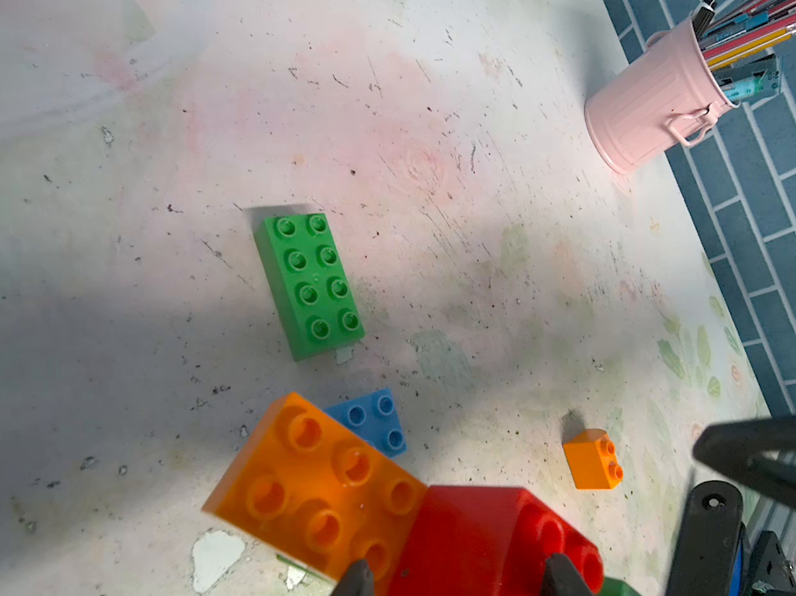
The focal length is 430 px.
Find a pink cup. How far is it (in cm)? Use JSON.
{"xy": [660, 104], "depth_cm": 41.1}
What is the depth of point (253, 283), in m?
0.209
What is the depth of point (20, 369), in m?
0.153
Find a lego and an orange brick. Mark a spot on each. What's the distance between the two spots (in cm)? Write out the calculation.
Lego: pixel (298, 253), depth ≈ 20.4 cm
Orange brick: pixel (596, 471), depth ≈ 29.6 cm
Difference across the image ≈ 21.3 cm
Depth difference = 29.6 - 20.4 = 9.2 cm
Straight-line distance = sqrt(difference across the image^2 + depth difference^2) = sqrt(21.3^2 + 9.2^2) = 23.2 cm
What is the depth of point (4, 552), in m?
0.140
